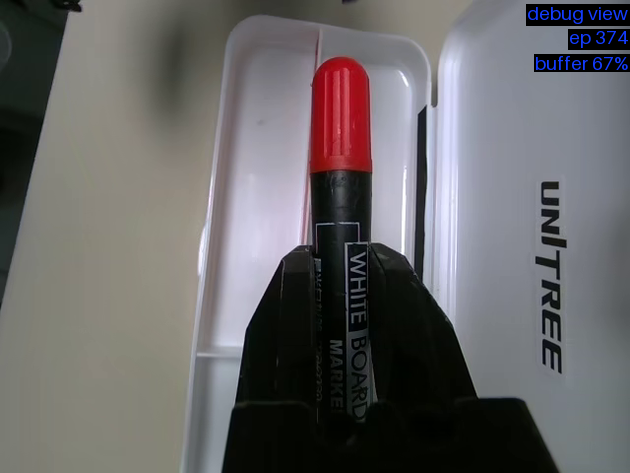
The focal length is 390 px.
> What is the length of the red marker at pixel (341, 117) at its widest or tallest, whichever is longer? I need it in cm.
Roughly 9.9 cm.
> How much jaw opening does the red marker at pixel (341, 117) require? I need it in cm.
My estimate is 1.6 cm.
